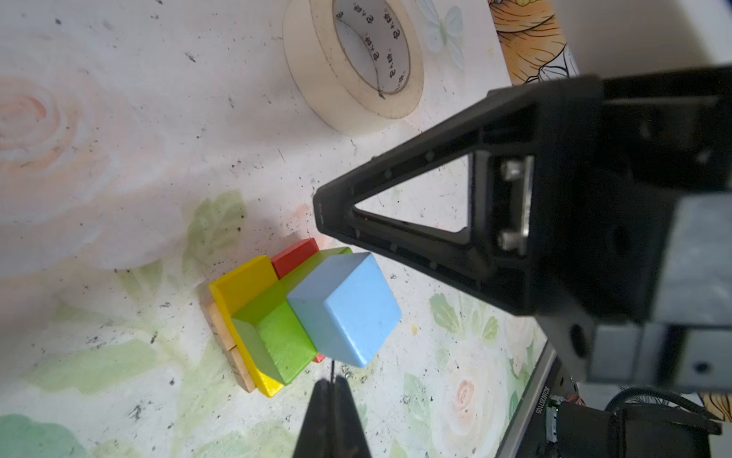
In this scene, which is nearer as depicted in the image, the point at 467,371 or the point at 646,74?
the point at 646,74

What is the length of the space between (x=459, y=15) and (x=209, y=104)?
1.235 feet

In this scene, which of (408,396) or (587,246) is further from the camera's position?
(408,396)

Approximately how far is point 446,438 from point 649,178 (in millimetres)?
281

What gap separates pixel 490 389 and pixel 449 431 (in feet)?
0.273

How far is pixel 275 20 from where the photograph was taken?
8.29 inches

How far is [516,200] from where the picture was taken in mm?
98

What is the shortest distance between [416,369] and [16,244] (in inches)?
10.47

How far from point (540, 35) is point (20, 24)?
648 mm

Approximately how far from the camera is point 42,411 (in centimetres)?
10.9

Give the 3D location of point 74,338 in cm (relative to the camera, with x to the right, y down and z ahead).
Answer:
(-12.7, 4.5, 11.8)

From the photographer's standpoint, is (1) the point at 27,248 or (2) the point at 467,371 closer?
(1) the point at 27,248

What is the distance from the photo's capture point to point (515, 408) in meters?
0.378

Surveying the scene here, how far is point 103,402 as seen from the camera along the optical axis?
0.403 ft

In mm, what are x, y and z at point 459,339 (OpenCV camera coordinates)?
(91, 103, 316)

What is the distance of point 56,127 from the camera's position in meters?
0.121

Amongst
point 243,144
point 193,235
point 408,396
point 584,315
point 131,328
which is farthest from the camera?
point 408,396

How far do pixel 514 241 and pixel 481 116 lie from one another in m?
0.037

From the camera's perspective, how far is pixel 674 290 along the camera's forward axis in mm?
69

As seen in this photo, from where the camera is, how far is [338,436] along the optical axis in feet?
0.231

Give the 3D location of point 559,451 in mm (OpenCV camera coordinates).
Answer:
(229, 250, 395)

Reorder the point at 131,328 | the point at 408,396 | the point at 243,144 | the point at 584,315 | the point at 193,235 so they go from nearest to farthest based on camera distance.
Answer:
1. the point at 584,315
2. the point at 131,328
3. the point at 193,235
4. the point at 243,144
5. the point at 408,396

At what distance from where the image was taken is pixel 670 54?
81 millimetres
